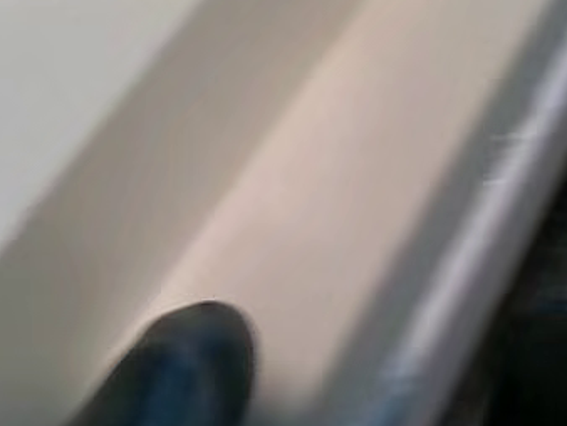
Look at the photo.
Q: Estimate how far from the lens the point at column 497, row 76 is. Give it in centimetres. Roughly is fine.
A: 13
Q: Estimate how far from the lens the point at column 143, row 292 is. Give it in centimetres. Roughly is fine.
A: 13
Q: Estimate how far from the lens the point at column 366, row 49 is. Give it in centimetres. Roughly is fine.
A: 15
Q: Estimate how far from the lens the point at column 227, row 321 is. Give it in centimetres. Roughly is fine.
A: 10
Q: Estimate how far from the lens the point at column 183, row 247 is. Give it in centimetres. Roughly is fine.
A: 13
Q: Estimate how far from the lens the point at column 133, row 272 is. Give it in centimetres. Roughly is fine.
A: 13
